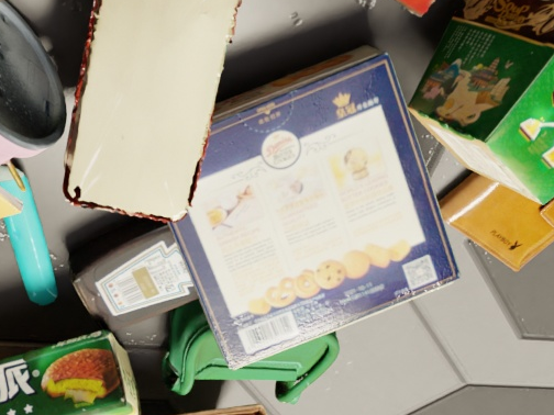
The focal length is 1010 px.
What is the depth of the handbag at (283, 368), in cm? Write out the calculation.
Endpoints: (169, 328), (338, 355)
Real size ≈ 14.0 cm
Size in pixels = sqrt((338 - 169)^2 + (355 - 328)^2) = 171 px
Depth = focal length * real size / size in pixels = 1010 * 14.0 / 171 = 82.7 cm
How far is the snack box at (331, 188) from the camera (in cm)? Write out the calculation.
Endpoints: (175, 241), (419, 145)
Real size ≈ 18.6 cm
Size in pixels = sqrt((419 - 175)^2 + (241 - 145)^2) = 262 px
Depth = focal length * real size / size in pixels = 1010 * 18.6 / 262 = 71.7 cm
